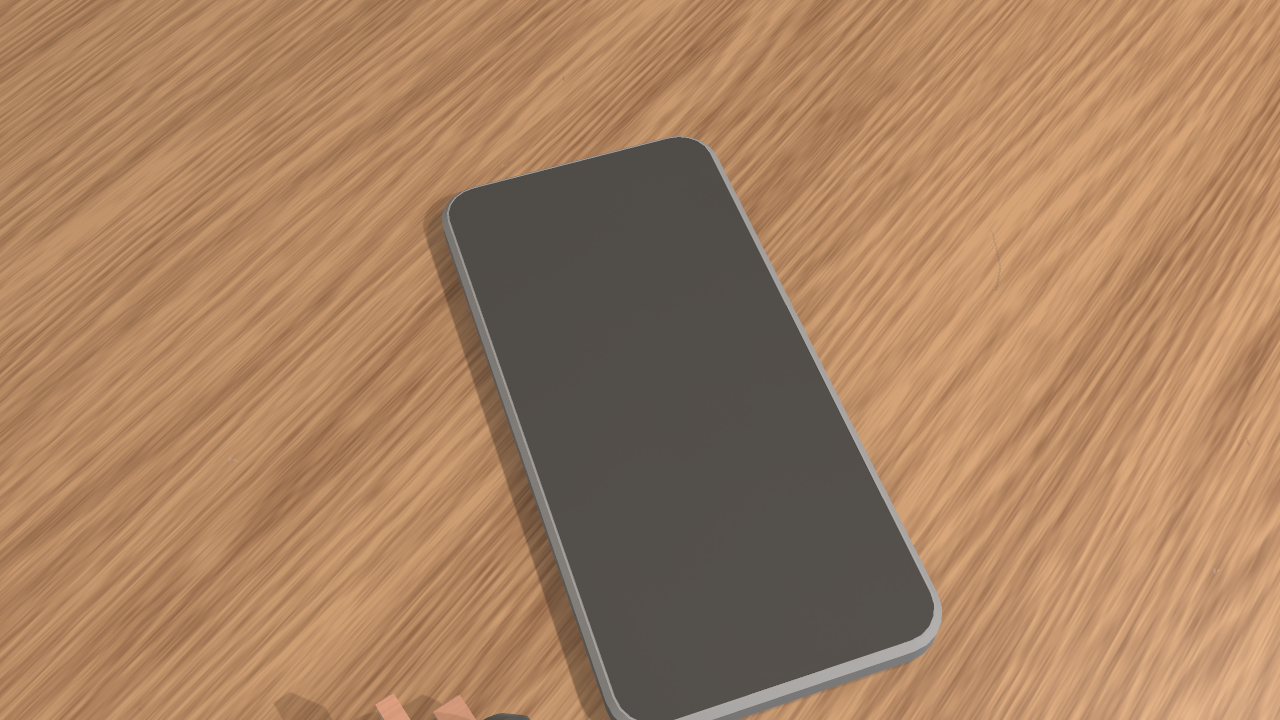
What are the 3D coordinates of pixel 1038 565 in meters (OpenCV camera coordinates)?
(0.089, 0.046, 0.313)

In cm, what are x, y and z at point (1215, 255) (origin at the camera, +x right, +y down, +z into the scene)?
(14.8, -2.7, 36.3)

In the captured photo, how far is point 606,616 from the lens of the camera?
0.30 metres

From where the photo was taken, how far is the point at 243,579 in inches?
12.29

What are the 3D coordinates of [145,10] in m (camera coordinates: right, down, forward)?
(-0.146, -0.103, 0.417)

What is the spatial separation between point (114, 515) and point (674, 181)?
15.9cm

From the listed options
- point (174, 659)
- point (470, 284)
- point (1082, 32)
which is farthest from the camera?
point (1082, 32)

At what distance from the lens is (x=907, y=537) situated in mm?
309

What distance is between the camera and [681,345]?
0.34 m

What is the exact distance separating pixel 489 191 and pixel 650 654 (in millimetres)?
134

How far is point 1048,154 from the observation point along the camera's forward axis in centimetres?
38.3

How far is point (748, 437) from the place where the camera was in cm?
32.3

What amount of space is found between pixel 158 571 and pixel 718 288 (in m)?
0.15

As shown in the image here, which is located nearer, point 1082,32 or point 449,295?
point 449,295

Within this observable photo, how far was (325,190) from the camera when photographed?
0.38 meters

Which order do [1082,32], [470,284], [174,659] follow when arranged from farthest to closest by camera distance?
[1082,32] → [470,284] → [174,659]

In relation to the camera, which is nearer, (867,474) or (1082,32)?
(867,474)

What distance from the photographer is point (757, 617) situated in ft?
0.98

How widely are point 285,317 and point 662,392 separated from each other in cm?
9.9

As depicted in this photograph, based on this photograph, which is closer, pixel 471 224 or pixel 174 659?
pixel 174 659

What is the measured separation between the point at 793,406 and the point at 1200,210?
0.13 metres

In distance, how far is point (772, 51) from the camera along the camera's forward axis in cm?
40.6

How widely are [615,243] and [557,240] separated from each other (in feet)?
0.05
